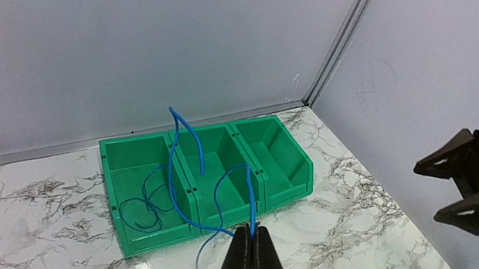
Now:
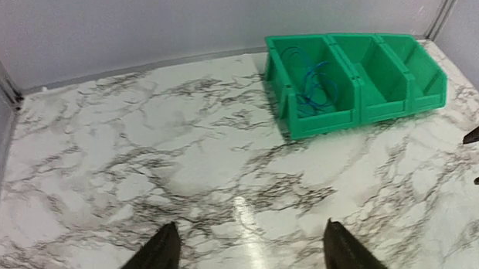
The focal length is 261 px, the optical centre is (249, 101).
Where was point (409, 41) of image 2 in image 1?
[274, 123]
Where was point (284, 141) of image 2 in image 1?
[123, 255]
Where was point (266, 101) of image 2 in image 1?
[106, 208]
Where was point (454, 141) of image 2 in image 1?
[324, 229]
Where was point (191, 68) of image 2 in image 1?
[36, 166]
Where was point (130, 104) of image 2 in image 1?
out of view
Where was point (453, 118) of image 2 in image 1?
[324, 201]
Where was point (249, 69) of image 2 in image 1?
[93, 169]
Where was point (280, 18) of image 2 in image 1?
[126, 108]
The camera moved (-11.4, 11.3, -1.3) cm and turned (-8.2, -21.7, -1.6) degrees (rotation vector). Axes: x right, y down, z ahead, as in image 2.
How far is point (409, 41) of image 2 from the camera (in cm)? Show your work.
Match in image 1: (274, 123)
Lens distortion: too large to triangulate
Depth: about 51.4 cm
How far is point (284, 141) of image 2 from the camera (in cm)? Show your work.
Match in image 1: (123, 255)
Lens distortion: too large to triangulate
Depth: about 40.4 cm
